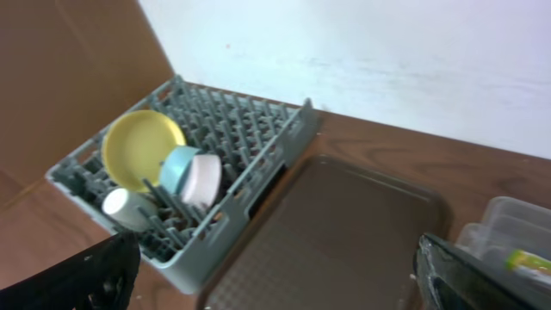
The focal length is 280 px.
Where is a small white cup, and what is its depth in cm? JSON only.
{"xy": [123, 201], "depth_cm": 54.1}
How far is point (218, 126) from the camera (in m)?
0.792
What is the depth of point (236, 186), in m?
0.513
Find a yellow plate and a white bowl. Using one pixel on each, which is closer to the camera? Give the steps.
Yellow plate: pixel (144, 136), depth ≈ 63.3 cm
White bowl: pixel (200, 192), depth ≈ 52.9 cm
Compare the depths: 52.9 < 63.3
Closer to the camera: white bowl
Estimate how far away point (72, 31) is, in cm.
79.0
